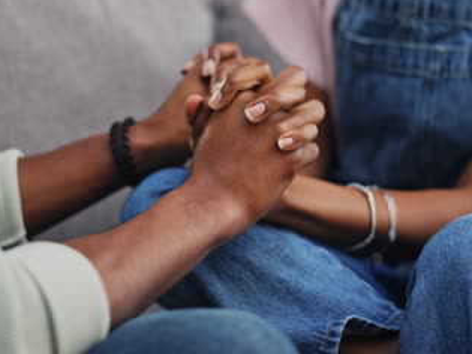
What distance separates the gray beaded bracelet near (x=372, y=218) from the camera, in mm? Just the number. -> 1032
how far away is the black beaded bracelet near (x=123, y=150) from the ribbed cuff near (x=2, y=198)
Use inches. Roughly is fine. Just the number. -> 5
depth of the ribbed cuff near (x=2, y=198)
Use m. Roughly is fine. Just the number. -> 1.04
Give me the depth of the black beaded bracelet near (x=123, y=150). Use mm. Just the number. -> 1085
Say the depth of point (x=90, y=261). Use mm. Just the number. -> 825
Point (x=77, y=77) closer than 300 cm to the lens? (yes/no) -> yes
